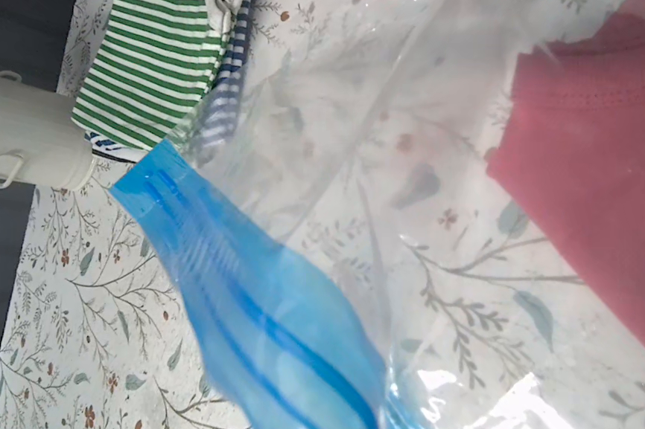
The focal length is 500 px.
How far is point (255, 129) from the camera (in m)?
0.366
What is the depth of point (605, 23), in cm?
22.3
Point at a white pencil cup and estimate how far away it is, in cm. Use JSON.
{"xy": [21, 141], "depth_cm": 45.8}
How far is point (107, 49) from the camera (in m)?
0.461
